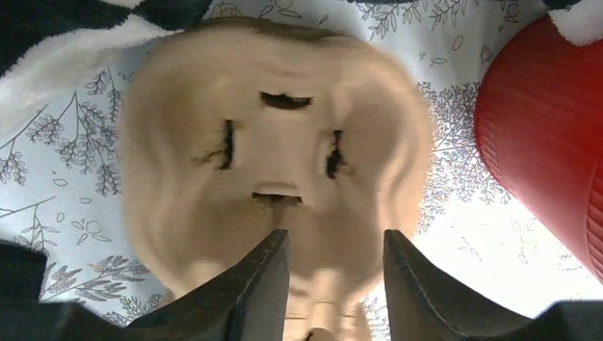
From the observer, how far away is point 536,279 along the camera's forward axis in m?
0.258

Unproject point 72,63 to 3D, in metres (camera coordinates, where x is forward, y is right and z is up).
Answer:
(0.126, -0.061, 0.029)

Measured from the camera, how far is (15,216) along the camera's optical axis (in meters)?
0.256

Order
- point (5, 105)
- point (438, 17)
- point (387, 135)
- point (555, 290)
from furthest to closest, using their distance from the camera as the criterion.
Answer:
point (555, 290) > point (438, 17) > point (387, 135) > point (5, 105)

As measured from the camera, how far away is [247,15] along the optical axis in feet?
0.704

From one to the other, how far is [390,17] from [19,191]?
0.214 meters

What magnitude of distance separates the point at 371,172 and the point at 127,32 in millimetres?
100

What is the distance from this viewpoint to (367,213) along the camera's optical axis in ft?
0.582

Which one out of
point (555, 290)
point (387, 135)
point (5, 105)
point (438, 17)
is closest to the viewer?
point (5, 105)

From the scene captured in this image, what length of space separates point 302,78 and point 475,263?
0.529 feet

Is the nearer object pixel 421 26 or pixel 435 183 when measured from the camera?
pixel 421 26

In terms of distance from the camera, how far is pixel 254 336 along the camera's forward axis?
0.087 meters

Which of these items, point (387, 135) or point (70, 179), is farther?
point (70, 179)

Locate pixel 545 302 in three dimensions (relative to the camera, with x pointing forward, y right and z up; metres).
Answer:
(0.264, 0.153, -0.082)

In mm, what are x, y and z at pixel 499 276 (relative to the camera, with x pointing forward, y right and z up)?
(258, 120, -64)

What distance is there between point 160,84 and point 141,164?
3.1cm

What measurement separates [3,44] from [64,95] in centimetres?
14.0

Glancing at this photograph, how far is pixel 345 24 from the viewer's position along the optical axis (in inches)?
8.46

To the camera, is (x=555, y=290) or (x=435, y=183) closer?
(x=435, y=183)

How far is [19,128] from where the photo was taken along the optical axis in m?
0.239

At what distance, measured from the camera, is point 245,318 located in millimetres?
81

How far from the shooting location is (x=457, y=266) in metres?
0.257

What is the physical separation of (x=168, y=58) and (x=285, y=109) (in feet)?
0.152
